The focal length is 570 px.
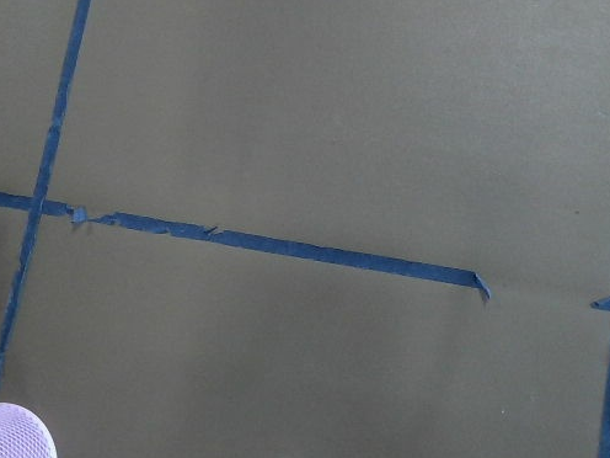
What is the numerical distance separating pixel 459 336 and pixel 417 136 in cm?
13.3

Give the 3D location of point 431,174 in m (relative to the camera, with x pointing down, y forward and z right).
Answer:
(-0.036, 0.371, 0.083)

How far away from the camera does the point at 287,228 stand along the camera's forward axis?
0.38 m

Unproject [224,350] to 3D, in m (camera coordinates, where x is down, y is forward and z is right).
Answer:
(0.080, 0.381, -0.053)

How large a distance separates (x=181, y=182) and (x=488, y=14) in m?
0.24

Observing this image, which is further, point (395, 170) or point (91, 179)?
point (91, 179)

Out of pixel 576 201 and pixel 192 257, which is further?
pixel 192 257

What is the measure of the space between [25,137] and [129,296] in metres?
0.14

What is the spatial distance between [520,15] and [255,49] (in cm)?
18.3

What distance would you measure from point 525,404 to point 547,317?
0.180 feet

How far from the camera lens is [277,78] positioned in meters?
0.39

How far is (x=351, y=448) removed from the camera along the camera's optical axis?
361 mm

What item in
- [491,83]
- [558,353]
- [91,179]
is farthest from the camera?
[91,179]

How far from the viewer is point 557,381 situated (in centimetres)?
34.6

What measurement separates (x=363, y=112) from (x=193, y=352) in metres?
0.20

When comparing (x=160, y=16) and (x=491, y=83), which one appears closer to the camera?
(x=491, y=83)

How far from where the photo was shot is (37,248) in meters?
0.41

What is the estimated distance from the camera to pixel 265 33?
0.40m

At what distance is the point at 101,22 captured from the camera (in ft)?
1.38

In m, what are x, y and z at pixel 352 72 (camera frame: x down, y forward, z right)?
(-0.108, 0.386, 0.033)

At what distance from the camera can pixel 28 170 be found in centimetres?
41.7

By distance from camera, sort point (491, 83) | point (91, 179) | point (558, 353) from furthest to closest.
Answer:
point (91, 179)
point (491, 83)
point (558, 353)

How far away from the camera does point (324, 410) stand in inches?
14.43
